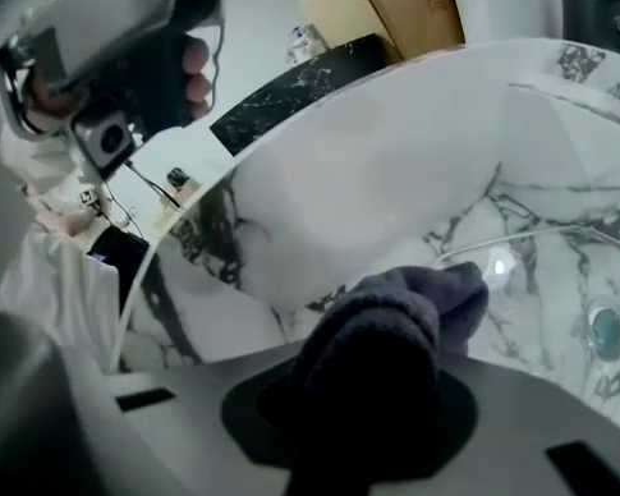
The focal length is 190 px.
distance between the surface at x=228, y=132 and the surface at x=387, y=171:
0.506 metres.
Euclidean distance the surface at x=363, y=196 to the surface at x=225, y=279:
0.142 metres.
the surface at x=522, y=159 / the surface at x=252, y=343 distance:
0.322 metres.
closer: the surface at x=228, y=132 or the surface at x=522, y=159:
The surface at x=522, y=159.
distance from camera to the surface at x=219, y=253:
0.155 metres.
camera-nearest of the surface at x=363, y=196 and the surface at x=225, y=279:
The surface at x=363, y=196.
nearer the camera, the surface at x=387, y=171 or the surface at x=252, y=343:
The surface at x=387, y=171.
